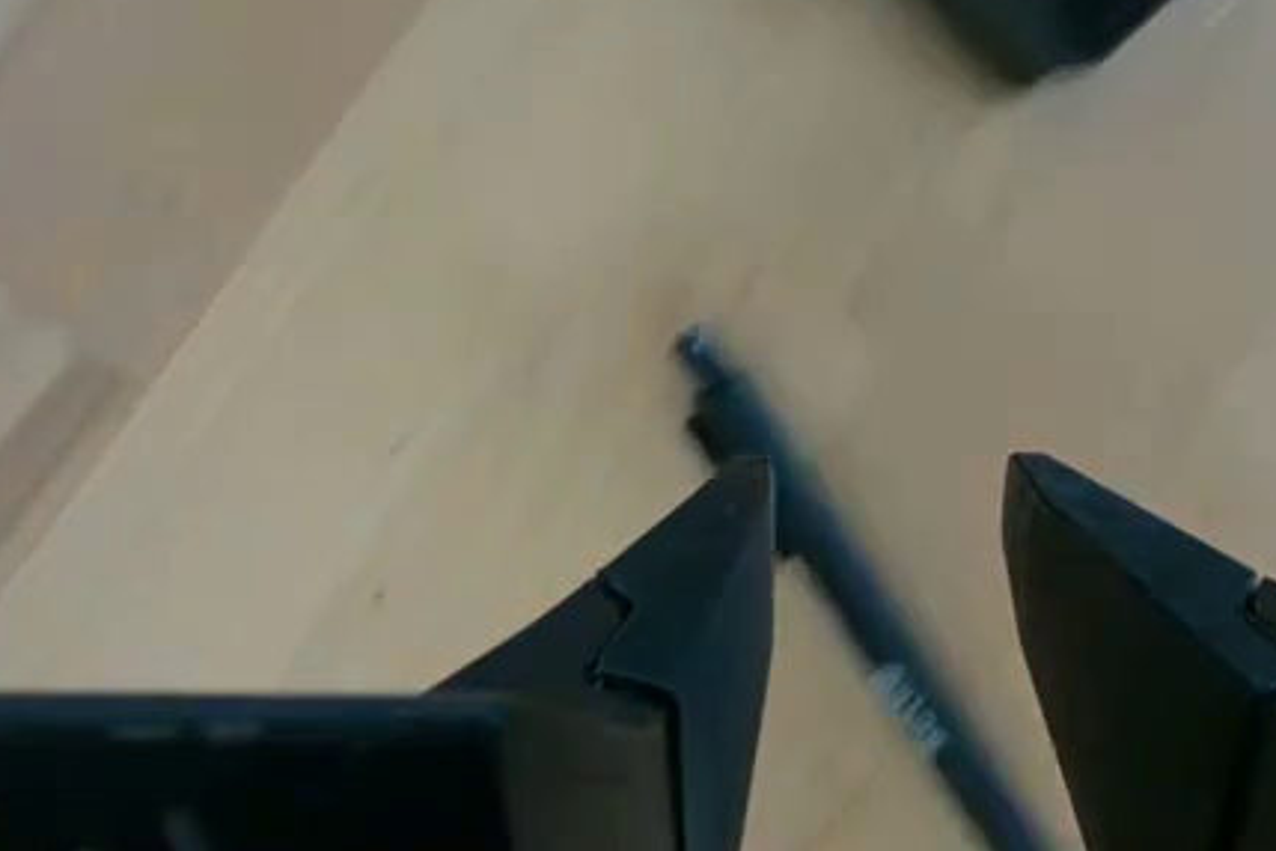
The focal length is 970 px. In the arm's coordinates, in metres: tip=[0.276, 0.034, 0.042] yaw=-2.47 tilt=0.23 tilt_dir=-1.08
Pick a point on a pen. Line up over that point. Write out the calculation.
Pen: pixel (831, 575)
Going straight down, the gripper lands at: (827, 411)
Gap right in the picture ~ 0.001 m
Gap up in the picture ~ -0.028 m
Picture right, in the arm's axes = (cos(yaw), sin(yaw)) = (cos(-2.47), sin(-2.47)) = (-0.783, -0.622)
Picture up, in the arm's axes = (-sin(yaw), cos(yaw)) = (0.622, -0.783)
Move = gap right * picture right + gap up * picture up = 0.001 * (-0.783, -0.622) + (-0.028) * (0.622, -0.783) = (-0.018, 0.021) m
Goal = tip + move = (0.276, 0.034) + (-0.018, 0.021) = (0.258, 0.055) m
Length of the move = sqrt((-0.018)**2 + 0.021**2) = 0.028 m
Lined up to begin with (within 0.02 m)? 0.028 >= 0.02, so no
